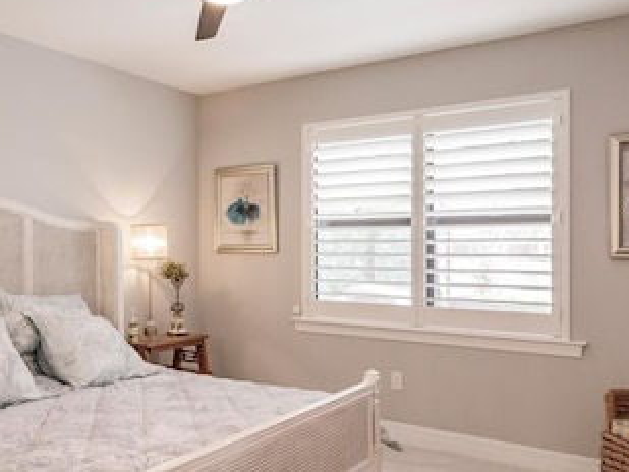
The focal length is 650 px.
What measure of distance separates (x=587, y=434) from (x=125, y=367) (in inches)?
109

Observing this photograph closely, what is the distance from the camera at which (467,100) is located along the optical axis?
4.49 meters

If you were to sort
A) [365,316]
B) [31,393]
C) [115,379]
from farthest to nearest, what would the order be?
1. [365,316]
2. [115,379]
3. [31,393]

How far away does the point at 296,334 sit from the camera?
507 cm

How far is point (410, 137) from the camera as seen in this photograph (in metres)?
4.68

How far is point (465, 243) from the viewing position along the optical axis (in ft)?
14.7

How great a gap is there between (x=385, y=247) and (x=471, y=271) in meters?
0.61

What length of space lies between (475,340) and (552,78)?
5.54 ft

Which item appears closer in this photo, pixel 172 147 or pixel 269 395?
pixel 269 395

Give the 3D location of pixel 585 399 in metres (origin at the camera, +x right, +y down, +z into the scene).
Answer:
(1.56, 0.98, 4.16)

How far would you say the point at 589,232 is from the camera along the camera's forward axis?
13.6 feet

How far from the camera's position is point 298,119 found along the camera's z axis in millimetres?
5078

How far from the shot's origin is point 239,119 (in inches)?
210

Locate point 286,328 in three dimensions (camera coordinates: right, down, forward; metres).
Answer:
(-0.24, 0.73, 5.11)

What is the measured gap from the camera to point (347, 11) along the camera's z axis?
147 inches

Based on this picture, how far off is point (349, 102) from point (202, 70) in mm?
1104

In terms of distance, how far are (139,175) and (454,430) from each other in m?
2.88

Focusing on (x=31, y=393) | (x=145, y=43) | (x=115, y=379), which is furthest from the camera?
(x=145, y=43)

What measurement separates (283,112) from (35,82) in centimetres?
194

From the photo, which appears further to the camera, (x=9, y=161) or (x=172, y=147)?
(x=172, y=147)

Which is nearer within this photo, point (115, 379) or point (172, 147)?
point (115, 379)

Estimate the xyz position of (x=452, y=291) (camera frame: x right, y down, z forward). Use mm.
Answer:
(887, 378, 4535)

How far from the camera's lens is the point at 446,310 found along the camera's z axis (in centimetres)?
456
